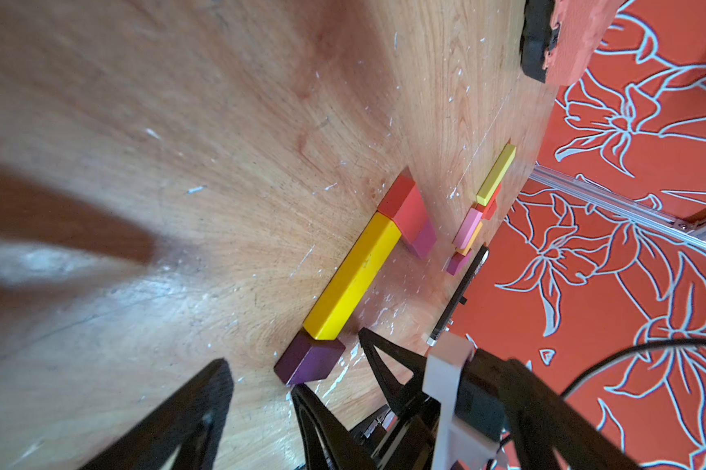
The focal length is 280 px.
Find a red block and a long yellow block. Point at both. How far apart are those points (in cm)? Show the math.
Red block: pixel (401, 207), depth ≈ 19.2 cm
Long yellow block: pixel (336, 303), depth ≈ 18.5 cm
Difference in the image plane ≈ 7.6 cm
Depth difference = 19.2 - 18.5 = 0.7 cm
Straight-line distance = sqrt(difference in the image plane^2 + depth difference^2) = sqrt(7.6^2 + 0.7^2) = 7.6 cm
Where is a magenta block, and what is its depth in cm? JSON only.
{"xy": [309, 360], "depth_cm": 18.5}
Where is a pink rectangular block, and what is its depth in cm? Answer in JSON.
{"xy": [472, 218], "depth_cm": 41.2}
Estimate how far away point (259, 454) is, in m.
0.222
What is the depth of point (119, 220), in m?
0.080
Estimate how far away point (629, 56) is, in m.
0.463
